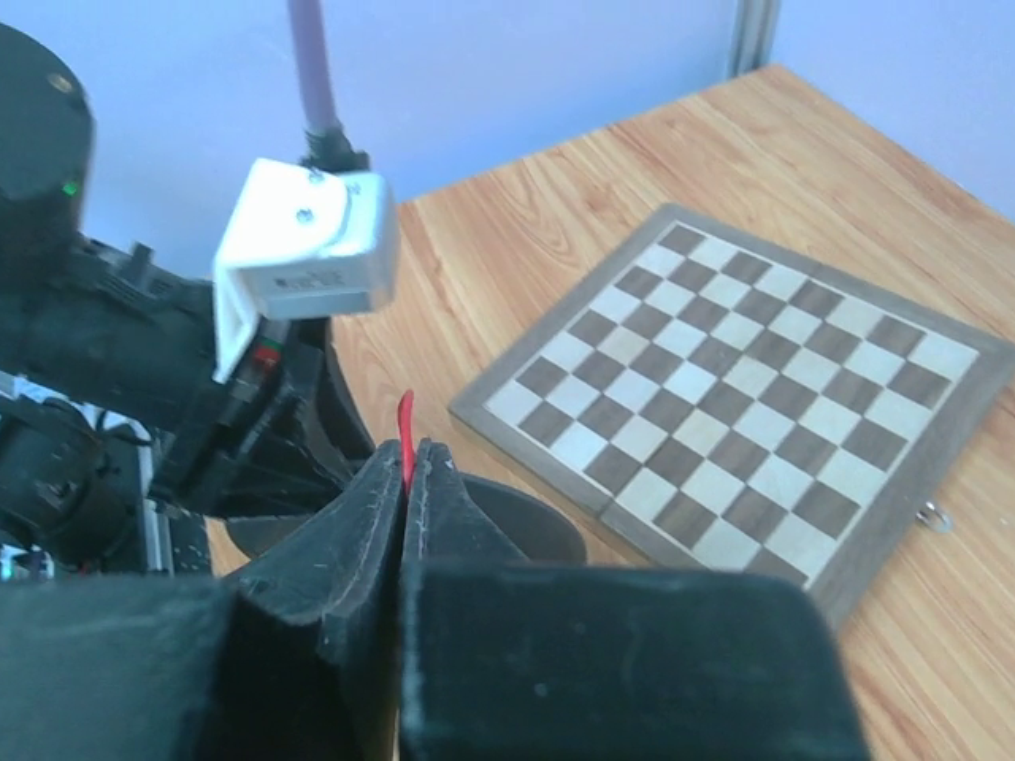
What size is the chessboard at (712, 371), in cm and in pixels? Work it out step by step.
Real span ≈ 28.4 cm
Edge pixels: (581, 282), (918, 510)
Apparent span = √((918 − 581)² + (510 − 282)²) = 407 px
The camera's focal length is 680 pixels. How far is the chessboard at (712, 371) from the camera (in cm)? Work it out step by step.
Distance from the camera = focal length × real span ÷ apparent span = 680 × 28.4 ÷ 407 = 47.4 cm
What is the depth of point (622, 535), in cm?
43.8
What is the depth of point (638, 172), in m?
0.680
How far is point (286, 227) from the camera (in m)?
0.206
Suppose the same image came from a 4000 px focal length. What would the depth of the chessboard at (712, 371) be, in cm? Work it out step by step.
Distance from the camera = focal length × real span ÷ apparent span = 4000 × 28.4 ÷ 407 = 279.1 cm
